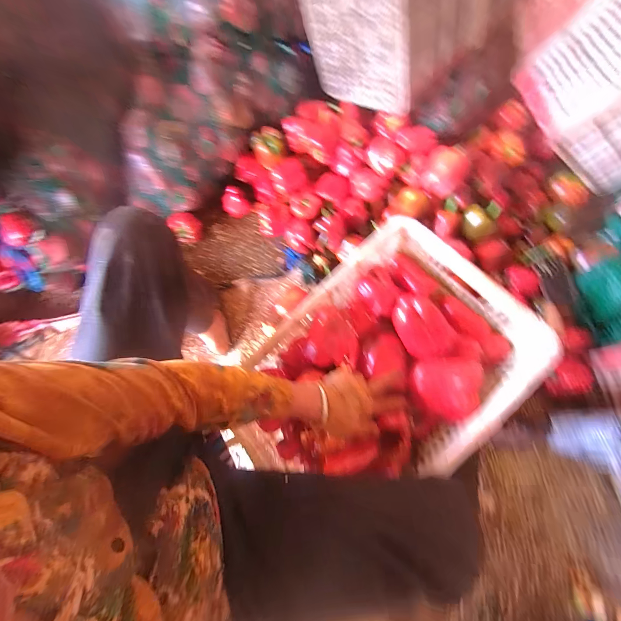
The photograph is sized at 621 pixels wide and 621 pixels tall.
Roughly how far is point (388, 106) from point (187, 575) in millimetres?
1103

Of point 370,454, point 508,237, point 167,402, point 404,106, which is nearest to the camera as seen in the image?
point 167,402

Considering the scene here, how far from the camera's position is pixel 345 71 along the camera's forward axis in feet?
2.949

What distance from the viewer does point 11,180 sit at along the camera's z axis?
731 millimetres

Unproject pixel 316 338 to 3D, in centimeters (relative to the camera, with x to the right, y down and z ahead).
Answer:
(1.1, 5.5, 55.0)

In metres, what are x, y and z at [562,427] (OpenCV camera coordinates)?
(0.595, 0.276, 0.681)

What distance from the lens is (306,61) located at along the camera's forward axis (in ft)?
3.123

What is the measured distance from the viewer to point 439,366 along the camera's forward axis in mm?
519

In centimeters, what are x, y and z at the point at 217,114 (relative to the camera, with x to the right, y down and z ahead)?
(-35.9, -75.5, 111.2)

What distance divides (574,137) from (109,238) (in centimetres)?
108.9

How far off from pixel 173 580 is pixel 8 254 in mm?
882

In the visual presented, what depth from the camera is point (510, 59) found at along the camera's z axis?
862mm

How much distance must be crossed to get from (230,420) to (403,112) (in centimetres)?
93.3

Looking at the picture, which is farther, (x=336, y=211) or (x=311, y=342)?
(x=336, y=211)

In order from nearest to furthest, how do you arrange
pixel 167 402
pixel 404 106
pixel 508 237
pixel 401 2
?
1. pixel 167 402
2. pixel 401 2
3. pixel 404 106
4. pixel 508 237

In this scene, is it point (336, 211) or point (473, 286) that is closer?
point (473, 286)

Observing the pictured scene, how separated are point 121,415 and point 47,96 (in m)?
1.079

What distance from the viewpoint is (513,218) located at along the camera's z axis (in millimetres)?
914

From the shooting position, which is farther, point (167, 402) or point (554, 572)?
point (554, 572)

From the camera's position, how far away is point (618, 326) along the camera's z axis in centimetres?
73.4

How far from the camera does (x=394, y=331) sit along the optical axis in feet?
1.830

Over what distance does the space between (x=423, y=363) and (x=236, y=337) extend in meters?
0.522

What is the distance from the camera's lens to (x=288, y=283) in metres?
0.888
